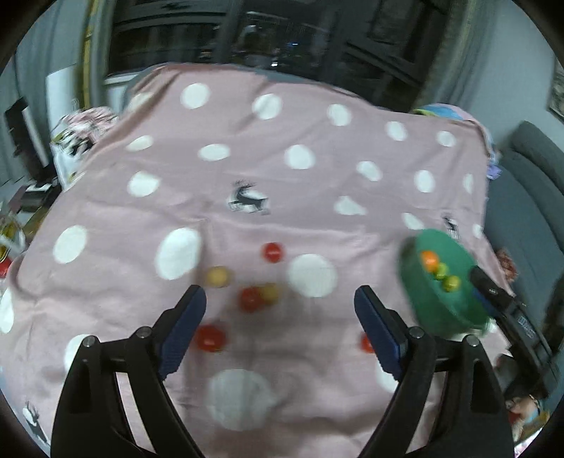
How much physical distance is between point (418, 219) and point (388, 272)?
0.285 m

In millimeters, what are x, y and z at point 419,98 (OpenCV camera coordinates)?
(831, -807, 940)

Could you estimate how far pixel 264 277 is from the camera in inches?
10.86

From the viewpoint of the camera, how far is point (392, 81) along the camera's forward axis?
1.124m

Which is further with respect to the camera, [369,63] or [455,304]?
[369,63]

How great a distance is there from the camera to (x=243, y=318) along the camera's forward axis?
228 millimetres

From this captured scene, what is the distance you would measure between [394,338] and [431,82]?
144.2 centimetres

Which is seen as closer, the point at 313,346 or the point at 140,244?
the point at 313,346

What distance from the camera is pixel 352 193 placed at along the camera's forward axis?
45.6cm

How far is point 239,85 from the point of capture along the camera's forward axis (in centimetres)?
44.4

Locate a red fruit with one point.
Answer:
[367,344]

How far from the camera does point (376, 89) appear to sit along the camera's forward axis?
124.1 centimetres

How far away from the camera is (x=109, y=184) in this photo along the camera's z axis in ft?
0.984

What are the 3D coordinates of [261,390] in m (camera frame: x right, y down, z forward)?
(-0.021, 0.160, 0.173)

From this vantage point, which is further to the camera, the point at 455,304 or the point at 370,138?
the point at 370,138

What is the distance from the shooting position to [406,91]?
108.0cm

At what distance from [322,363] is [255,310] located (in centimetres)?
9.8

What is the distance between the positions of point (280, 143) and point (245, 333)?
41.9cm
